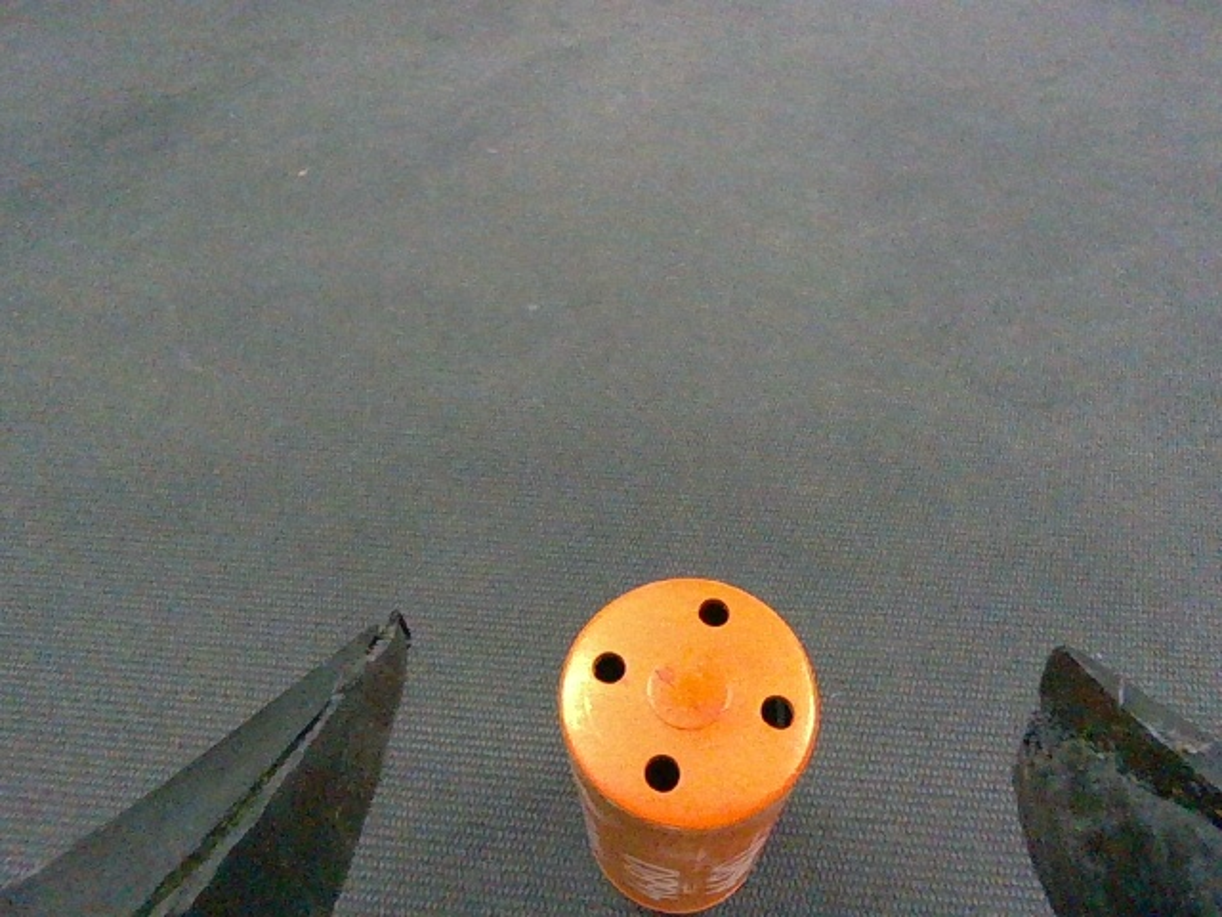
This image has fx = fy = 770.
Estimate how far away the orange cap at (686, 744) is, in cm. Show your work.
Physical size ≈ 4.2 cm
Edges: (573, 773), (819, 710)
Size in pixels = √((819 − 573)² + (773 − 710)²) = 254 px
Depth = focal length × physical size ÷ size in pixels = 770 × 4.2 ÷ 254 = 12.7 cm
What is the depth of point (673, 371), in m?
0.306
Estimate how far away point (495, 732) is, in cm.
20.9
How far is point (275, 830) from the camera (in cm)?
7.1
